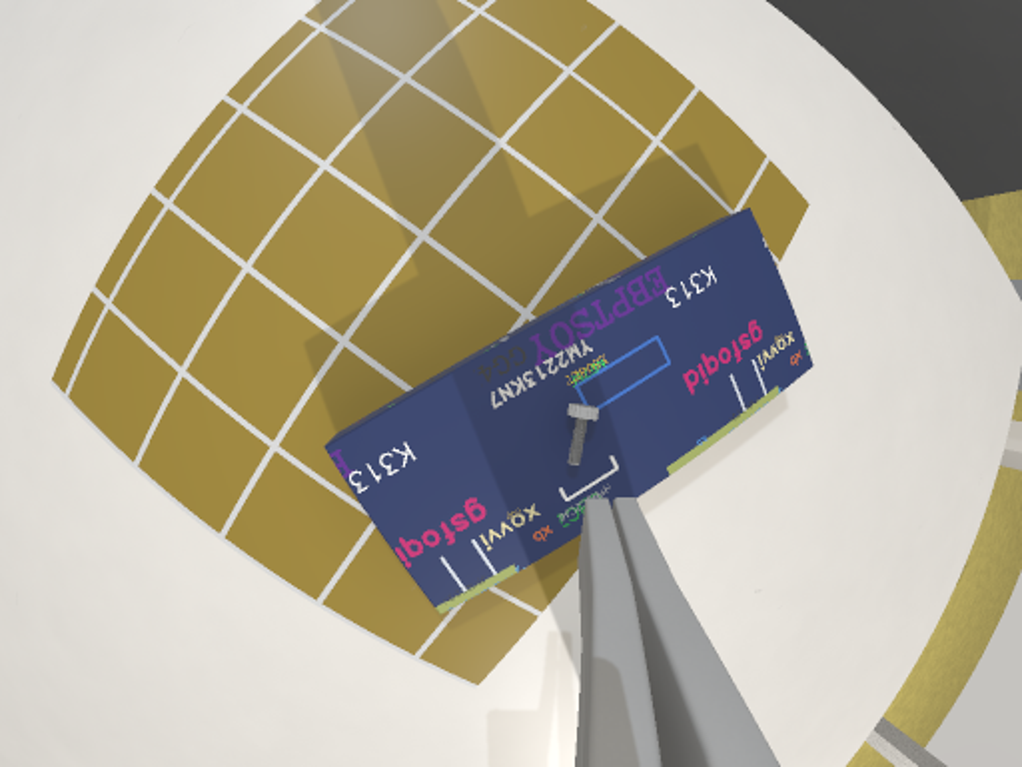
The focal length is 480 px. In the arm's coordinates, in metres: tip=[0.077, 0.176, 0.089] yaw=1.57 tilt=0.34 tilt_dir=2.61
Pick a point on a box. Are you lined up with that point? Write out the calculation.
Box: at (511, 432)
Spot straight below the gripper: (529, 453)
Gap right in the image ≈ -0.008 m
Gap up in the image ≈ 0.009 m
Image right, in the arm's axes = (cos(yaw), sin(yaw)) = (cos(1.57), sin(1.57)) = (0.001, 1.000)
Image up, in the arm's axes = (-sin(yaw), cos(yaw)) = (-1.000, 0.001)
Move = gap right · image right + gap up · image up = -0.008 · (0.001, 1.000) + 0.009 · (-1.000, 0.001) = (-0.009, -0.008) m
New position = tip + move = (0.077, 0.176) + (-0.009, -0.008) = (0.068, 0.168) m
Length of the move = √((-0.009)² + (-0.008)²) = 0.012 m
Lined up (within 0.02 m)? 0.012 < 0.02, so yes
